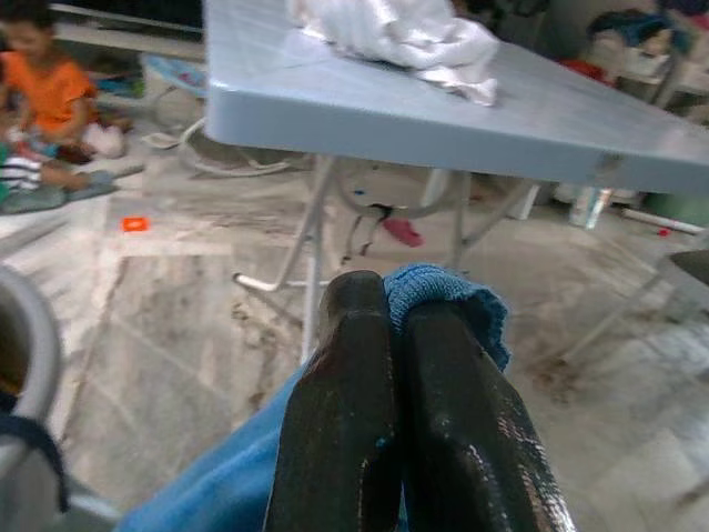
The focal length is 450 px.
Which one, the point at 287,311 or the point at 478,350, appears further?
the point at 287,311

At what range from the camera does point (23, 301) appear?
30.4 centimetres

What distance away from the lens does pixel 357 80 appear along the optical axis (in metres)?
0.394

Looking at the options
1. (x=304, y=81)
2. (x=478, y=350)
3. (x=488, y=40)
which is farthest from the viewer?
(x=488, y=40)

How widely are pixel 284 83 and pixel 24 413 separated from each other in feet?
0.884

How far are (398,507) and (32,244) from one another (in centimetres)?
141.8

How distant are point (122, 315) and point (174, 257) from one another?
0.254 metres

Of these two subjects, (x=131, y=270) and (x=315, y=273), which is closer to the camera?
(x=315, y=273)

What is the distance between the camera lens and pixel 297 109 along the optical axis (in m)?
0.326

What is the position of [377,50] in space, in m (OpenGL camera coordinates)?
(0.024, 0.225, -0.470)

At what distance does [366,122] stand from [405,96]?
69 millimetres

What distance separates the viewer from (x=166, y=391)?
0.944m

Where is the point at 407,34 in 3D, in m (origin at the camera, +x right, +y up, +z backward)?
(0.053, 0.230, -0.449)

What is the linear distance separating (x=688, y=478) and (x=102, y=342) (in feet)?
4.432

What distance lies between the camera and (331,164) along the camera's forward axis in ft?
2.373

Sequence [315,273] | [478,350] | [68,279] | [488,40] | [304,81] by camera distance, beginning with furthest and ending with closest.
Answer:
[68,279], [315,273], [488,40], [304,81], [478,350]

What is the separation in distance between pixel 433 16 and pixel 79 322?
0.990 m

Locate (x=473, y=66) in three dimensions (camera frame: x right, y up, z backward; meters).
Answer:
(0.118, 0.199, -0.448)

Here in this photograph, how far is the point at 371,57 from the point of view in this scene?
0.478 m

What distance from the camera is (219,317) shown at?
1.137 m

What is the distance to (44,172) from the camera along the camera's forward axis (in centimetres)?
126.5

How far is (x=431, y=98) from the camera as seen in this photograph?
0.403 metres
